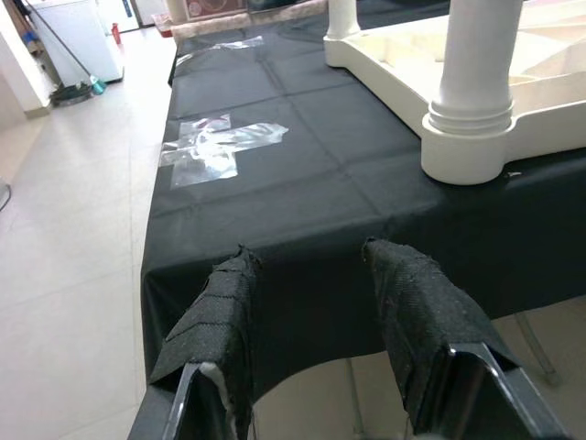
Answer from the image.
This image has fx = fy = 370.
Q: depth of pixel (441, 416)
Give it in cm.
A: 6.6
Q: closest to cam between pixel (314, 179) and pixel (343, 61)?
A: pixel (314, 179)
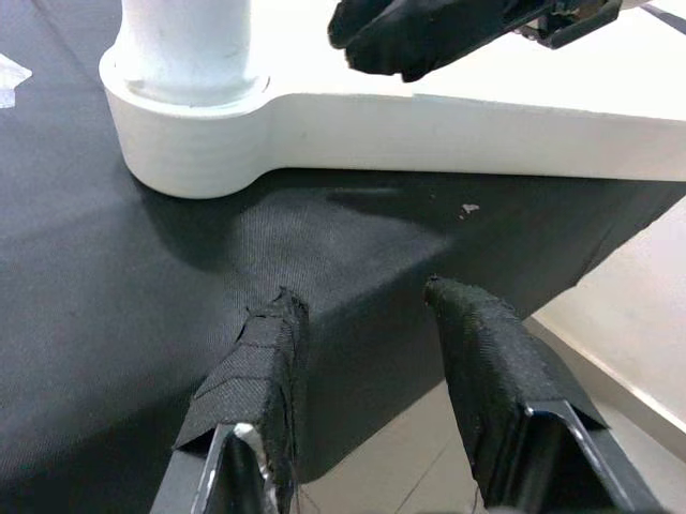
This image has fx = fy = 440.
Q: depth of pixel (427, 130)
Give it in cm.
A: 18.0
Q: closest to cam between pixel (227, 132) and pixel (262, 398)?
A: pixel (262, 398)
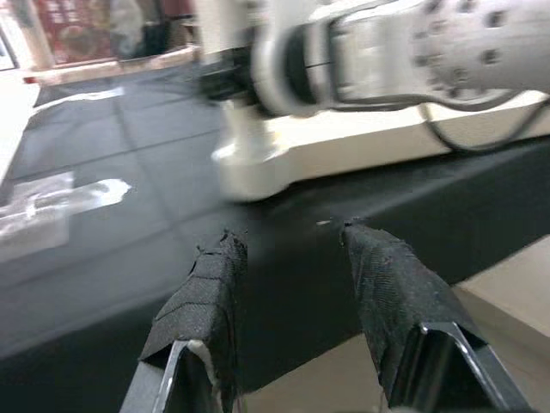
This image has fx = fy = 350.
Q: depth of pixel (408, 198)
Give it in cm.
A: 28.7
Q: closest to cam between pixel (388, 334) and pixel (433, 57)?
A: pixel (388, 334)
